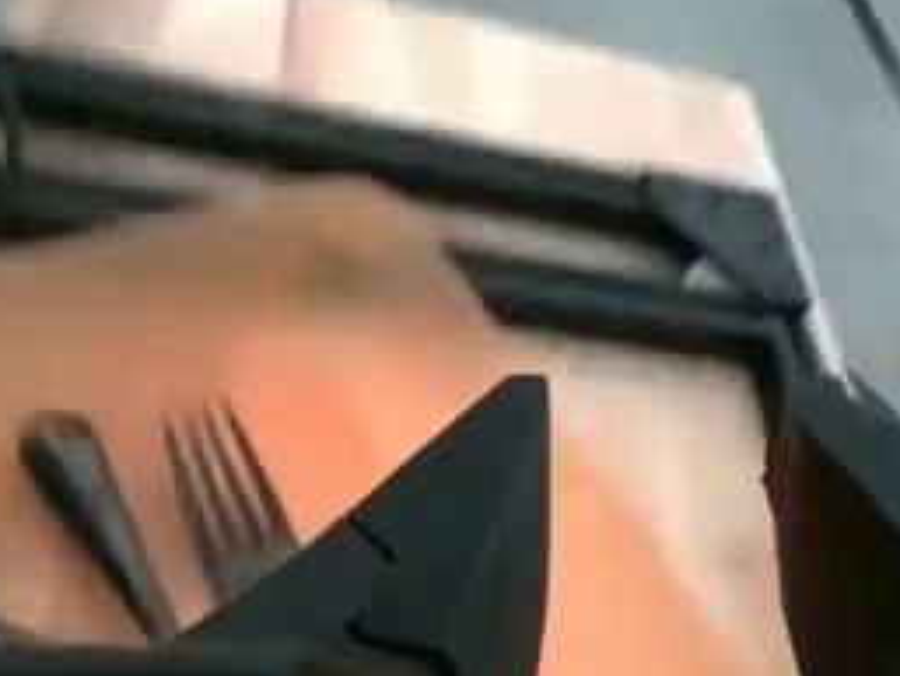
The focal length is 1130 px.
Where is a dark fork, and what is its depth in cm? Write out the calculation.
Pixel: (225, 488)
Opposite edges: (187, 517), (270, 480)
Size in the image = sqrt((270 - 187)^2 + (517 - 480)^2) = 91 px
Real size: about 2.4 cm
Distance from the camera = focal length * real size / size in the image = 1130 * 2.4 / 91 = 29.8 cm
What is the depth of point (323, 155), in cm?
40.8
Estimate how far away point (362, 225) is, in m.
0.356
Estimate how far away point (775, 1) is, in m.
2.665
